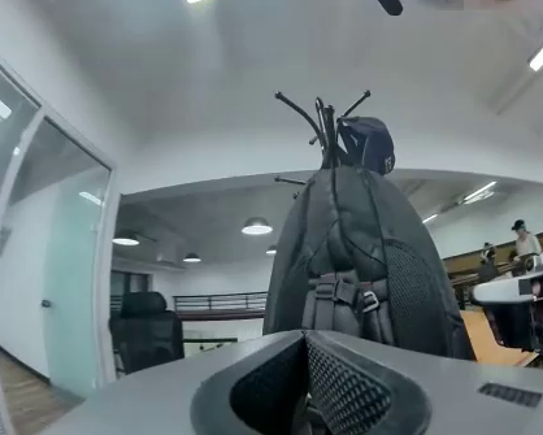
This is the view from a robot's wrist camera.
Prompt: What's the depth of the surface at column 303, row 134 in this frame?
Response: In camera coordinates, the surface at column 303, row 134 has a depth of 203 cm.

Prompt: How far does the surface at column 268, row 127 lie from the point of view of this shot?
Response: The camera is separated from the surface at column 268, row 127 by 209 cm.

Prompt: What distance separates the surface at column 403, row 62 from the surface at column 268, row 127?
Response: The 3D distance between the surface at column 403, row 62 and the surface at column 268, row 127 comes to 207 cm.

